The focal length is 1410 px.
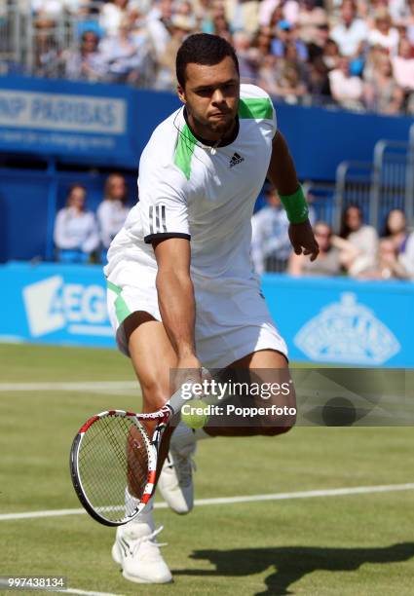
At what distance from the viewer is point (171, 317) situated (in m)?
5.73

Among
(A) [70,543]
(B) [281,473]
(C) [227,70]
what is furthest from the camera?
(B) [281,473]

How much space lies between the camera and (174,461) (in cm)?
732

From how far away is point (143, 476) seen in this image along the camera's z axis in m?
6.00

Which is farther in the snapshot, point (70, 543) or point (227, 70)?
point (70, 543)

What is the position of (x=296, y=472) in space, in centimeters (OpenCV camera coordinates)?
(62, 121, 977)

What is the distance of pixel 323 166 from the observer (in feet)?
83.3

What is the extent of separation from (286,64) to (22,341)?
697cm

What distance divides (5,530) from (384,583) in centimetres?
211

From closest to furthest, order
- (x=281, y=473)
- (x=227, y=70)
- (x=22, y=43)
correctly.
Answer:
(x=227, y=70)
(x=281, y=473)
(x=22, y=43)

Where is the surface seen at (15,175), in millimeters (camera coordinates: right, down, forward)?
(-3217, -2049, 23625)

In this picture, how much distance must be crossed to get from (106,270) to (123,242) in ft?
0.65

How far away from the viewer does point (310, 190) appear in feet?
77.7

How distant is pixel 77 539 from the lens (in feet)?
23.9

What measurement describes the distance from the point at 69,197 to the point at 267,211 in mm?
3302

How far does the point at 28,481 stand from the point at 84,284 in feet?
35.6

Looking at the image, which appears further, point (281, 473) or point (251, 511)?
point (281, 473)

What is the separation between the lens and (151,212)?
598cm

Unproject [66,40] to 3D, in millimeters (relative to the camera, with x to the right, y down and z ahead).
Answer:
(-2298, -4222, 23094)

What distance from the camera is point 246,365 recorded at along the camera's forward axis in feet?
21.8

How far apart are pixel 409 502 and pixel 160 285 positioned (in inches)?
133

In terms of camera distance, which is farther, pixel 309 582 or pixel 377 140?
pixel 377 140

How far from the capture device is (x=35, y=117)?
76.0 ft
